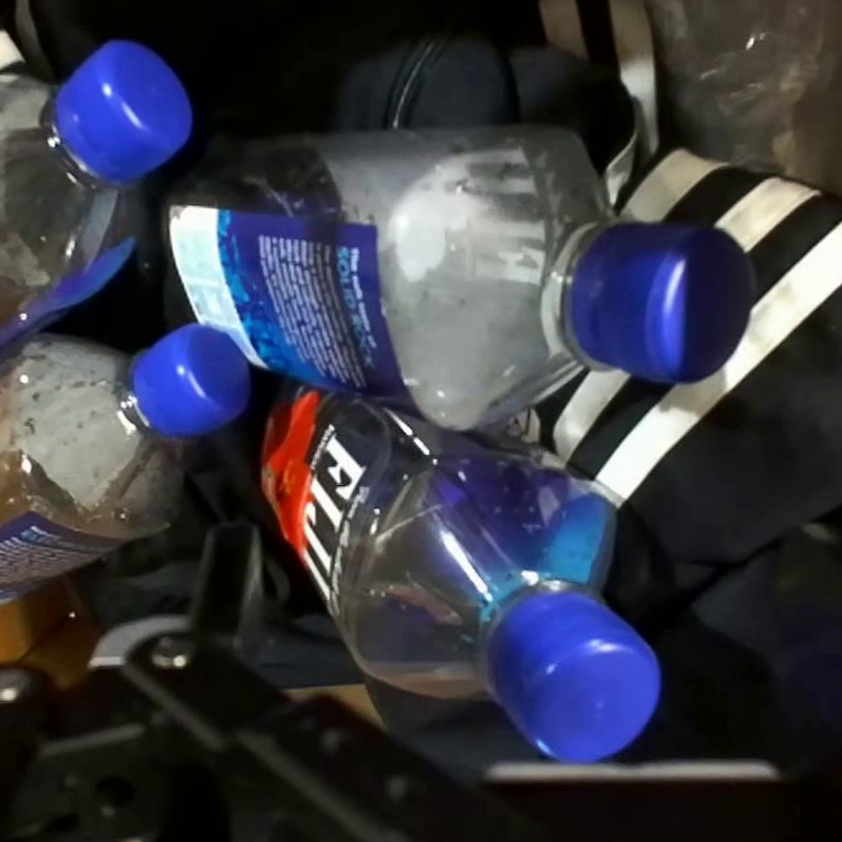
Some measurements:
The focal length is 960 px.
depth reading for the blue cap at pixel x=122, y=100	24.3 centimetres
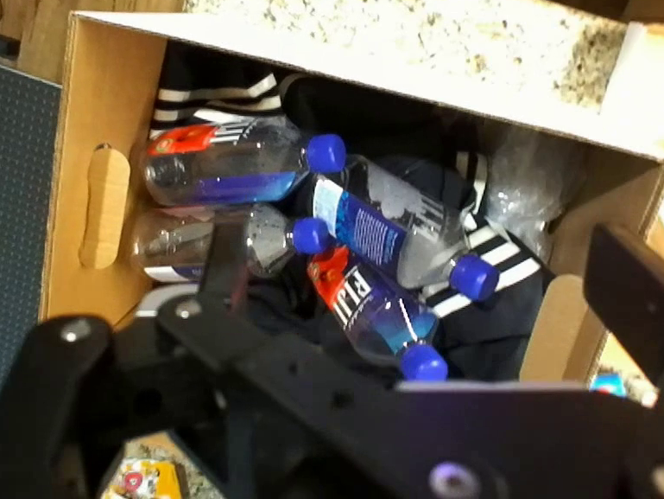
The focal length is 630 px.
depth reading for the blue cap at pixel x=423, y=366	46.0 centimetres
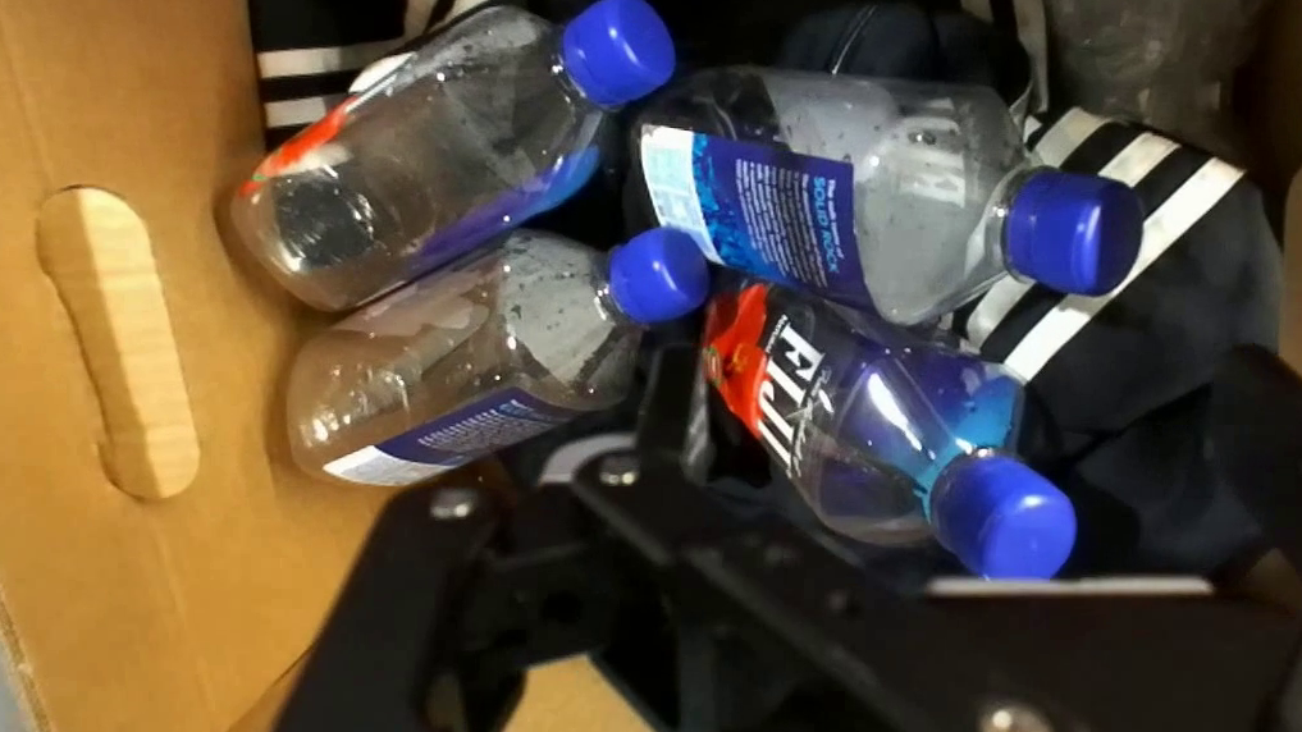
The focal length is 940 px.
depth reading for the bottle at pixel x=456, y=149	30.0 centimetres
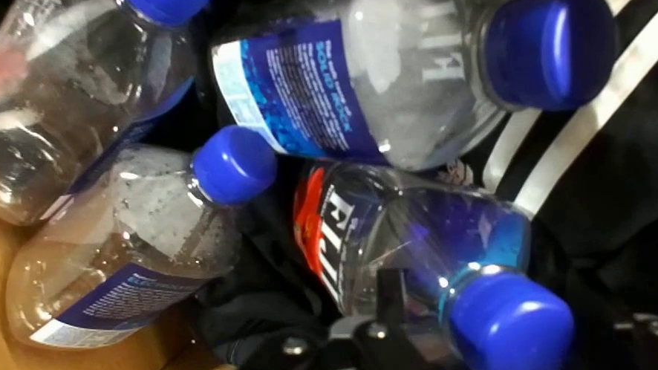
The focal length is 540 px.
depth reading for the blue cap at pixel x=550, y=51	13.5 centimetres
